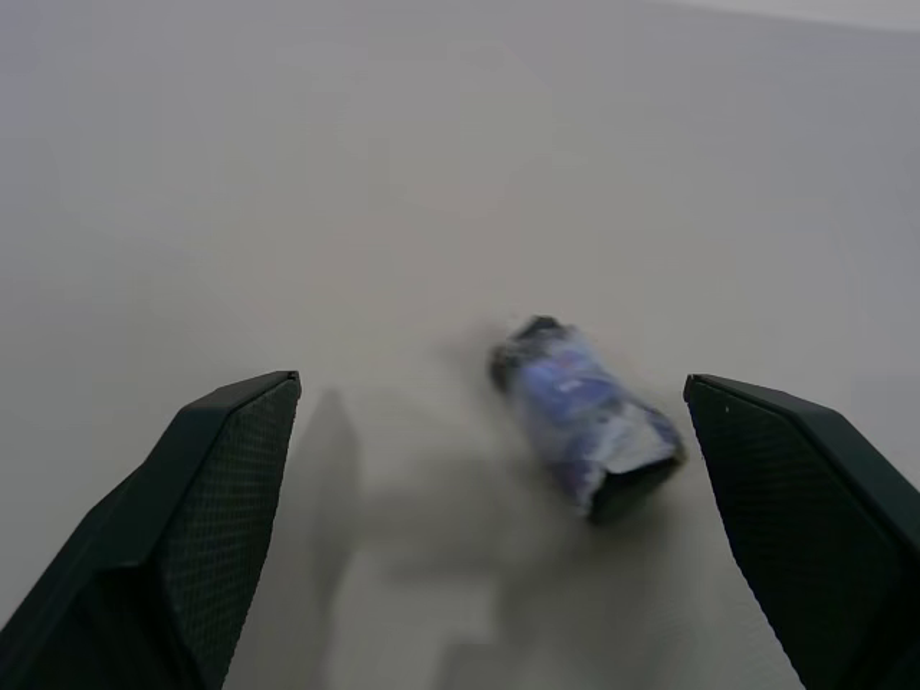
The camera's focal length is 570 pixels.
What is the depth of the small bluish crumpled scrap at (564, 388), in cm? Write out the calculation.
True size ≈ 3.5 cm
Opposite edges: (520, 329), (644, 494)
Apparent size = √((644 − 520)² + (494 − 329)²) = 206 px
Depth = focal length × true size ÷ apparent size = 570 × 3.5 ÷ 206 = 9.7 cm
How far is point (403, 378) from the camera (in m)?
0.114
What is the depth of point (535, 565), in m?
0.097
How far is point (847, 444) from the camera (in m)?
0.067
